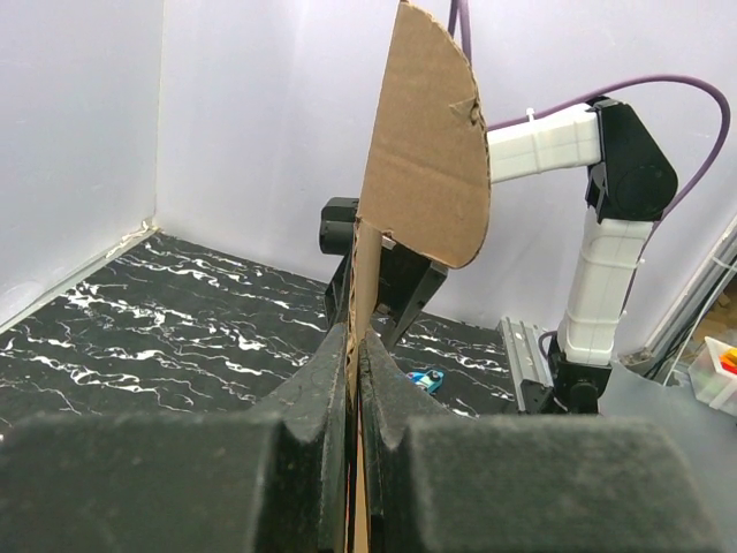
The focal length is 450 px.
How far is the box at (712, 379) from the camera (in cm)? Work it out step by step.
Physical size ≈ 13.1 cm
Edge pixels: (712, 339), (712, 407)
Size in pixels = 407 - 339 = 68 px
Depth = focal length × physical size / size in pixels = 450 × 13.1 / 68 = 86.7 cm
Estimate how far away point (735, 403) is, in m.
0.80
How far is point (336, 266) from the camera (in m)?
0.89
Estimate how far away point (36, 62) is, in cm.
56.4
